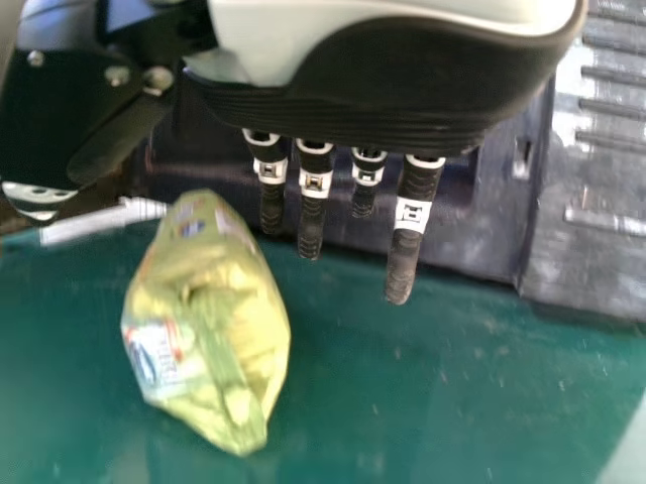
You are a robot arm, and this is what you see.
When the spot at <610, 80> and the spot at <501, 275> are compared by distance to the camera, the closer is the spot at <610, 80>.
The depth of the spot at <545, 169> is 0.182 m.
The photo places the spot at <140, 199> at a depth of 0.334 m.
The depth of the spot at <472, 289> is 0.232 m.
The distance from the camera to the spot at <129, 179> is 0.322 m.
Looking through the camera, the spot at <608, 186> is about 0.168 m away.
